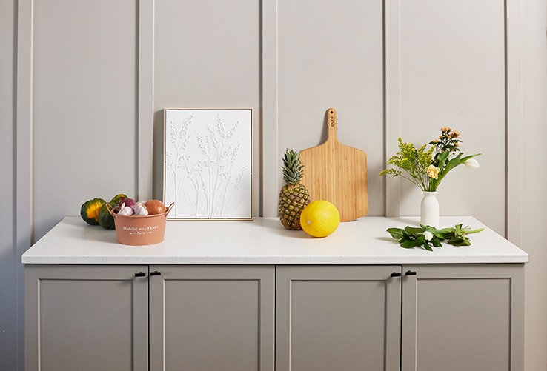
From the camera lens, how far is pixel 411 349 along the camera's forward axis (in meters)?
1.88

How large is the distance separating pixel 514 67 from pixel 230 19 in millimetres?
1490

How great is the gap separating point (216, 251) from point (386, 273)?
0.68 meters

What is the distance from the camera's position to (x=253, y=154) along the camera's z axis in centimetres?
247

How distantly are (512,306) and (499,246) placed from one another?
0.78 ft

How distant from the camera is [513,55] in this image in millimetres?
2428

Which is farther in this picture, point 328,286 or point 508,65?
point 508,65

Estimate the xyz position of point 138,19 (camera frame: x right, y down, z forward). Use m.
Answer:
(-0.70, -0.86, 2.43)

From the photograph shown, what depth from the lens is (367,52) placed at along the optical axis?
2.45 metres

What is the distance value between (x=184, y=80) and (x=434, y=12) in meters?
1.35

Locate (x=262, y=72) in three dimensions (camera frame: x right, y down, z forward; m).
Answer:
(-0.06, -0.59, 2.44)

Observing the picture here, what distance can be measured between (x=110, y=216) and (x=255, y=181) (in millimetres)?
743

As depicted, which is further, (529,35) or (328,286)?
(529,35)

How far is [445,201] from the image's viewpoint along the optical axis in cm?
248

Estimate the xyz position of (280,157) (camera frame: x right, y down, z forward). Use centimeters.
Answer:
(4, -15, 247)

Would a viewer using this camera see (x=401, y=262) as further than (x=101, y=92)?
No

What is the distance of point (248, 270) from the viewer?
186 centimetres

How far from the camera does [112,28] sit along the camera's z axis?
96.2 inches

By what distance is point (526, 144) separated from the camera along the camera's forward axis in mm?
2465

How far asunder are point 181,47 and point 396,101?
3.79ft

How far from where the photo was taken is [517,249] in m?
1.92
